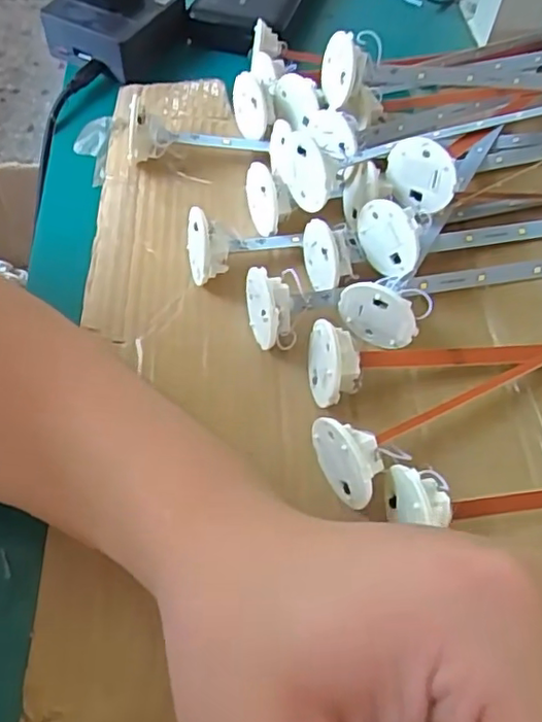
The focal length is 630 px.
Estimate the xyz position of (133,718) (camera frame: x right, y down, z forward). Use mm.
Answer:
(-48, 125, 225)

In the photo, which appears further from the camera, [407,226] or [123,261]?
[123,261]

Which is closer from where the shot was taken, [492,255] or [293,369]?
[293,369]

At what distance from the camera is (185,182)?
0.371 m

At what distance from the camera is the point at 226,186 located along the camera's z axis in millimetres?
370

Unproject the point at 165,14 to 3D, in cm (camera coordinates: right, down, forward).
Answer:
(-7.3, -23.8, 42.4)

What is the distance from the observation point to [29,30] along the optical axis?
6.364 feet

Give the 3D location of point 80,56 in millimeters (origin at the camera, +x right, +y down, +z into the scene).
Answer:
(-131, -210, 425)

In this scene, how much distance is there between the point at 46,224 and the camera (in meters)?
0.413

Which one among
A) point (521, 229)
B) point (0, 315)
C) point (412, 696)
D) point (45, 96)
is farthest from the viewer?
point (45, 96)

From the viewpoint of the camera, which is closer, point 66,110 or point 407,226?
point 407,226

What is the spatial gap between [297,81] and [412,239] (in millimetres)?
134

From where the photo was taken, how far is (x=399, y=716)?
4.59 inches

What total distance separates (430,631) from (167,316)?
0.776ft

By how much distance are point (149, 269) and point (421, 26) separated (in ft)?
1.108

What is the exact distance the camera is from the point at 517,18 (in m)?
0.440

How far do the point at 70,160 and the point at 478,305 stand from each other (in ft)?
0.869

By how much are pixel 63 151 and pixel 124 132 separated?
0.043 meters

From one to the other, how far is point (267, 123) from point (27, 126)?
4.792 ft

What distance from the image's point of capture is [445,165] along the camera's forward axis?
305 mm

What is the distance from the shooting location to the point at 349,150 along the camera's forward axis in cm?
33.1

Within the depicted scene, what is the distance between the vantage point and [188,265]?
0.338 metres

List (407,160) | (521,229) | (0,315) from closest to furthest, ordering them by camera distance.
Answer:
(0,315) → (407,160) → (521,229)
